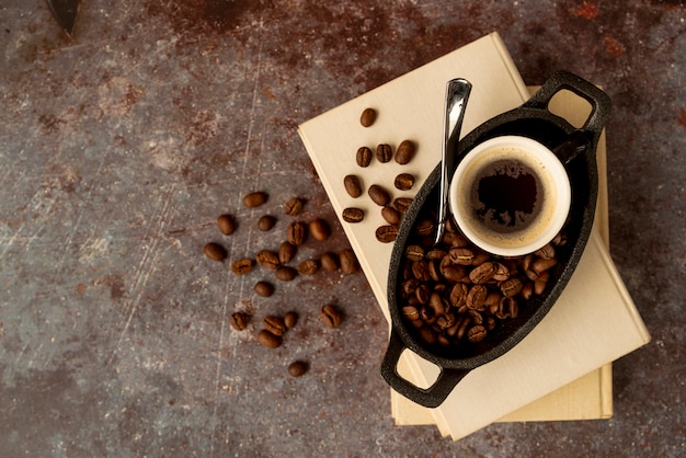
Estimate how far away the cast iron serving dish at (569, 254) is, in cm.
61.6
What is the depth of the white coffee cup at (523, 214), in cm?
62.2
